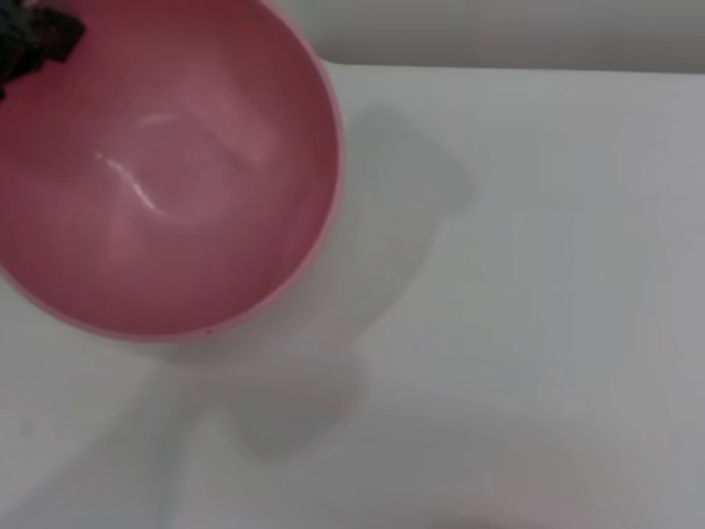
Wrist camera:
<question>how far away is the surface at (80, 69) from the surface at (199, 371)
(in cm) Digits only.</question>
<answer>16.7</answer>
<question>How far is the surface at (521, 201) away from the surface at (682, 349), in cm? Digits only.</question>
<answer>11.6</answer>
<question>Not the pixel distance, the real one: how far is the surface at (444, 241) from the surface at (98, 15), in cm? Digits only.</question>
<answer>21.2</answer>
<question>What's the depth of the surface at (227, 44) in this frame, in cm? Digits only.</question>
<answer>33.2</answer>
